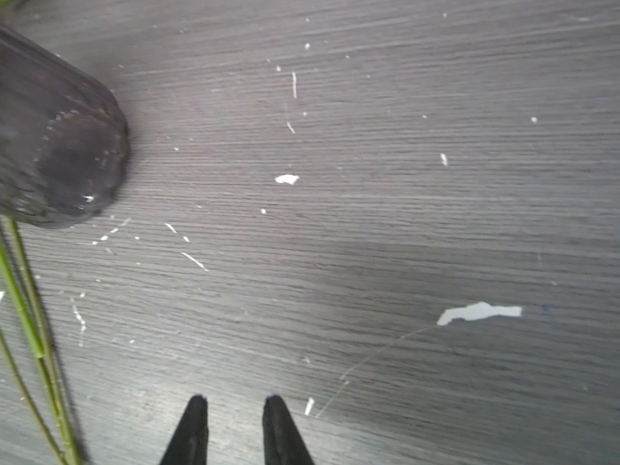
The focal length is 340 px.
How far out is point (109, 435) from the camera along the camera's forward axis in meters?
0.19

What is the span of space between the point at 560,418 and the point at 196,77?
0.26m

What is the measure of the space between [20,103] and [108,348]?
14.6 cm

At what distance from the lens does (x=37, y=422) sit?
191mm

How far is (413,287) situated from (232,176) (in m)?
0.12

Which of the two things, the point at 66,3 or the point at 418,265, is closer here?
the point at 418,265

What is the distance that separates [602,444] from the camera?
168 millimetres

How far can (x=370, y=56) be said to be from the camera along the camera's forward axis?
20.5 centimetres

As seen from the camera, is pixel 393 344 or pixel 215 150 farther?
pixel 215 150

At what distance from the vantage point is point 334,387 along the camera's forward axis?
0.18 metres

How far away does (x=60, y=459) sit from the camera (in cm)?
18.6

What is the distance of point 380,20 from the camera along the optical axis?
208mm

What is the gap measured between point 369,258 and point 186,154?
0.13 metres

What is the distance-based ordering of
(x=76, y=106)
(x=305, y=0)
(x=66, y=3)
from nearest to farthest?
(x=76, y=106) < (x=305, y=0) < (x=66, y=3)

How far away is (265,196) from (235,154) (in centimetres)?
3.3

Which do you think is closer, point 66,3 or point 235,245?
point 235,245

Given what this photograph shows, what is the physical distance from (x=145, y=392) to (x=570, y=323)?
0.22 m

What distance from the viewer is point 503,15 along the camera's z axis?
0.20m

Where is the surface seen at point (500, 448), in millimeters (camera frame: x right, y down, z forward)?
(79, 87, 171)

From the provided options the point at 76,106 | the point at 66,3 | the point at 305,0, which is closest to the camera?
the point at 76,106

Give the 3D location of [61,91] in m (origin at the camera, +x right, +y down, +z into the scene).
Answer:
(-0.143, -0.077, 0.166)

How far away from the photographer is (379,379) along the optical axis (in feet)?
0.59

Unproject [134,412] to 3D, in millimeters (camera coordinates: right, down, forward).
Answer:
(-106, 102, 189)
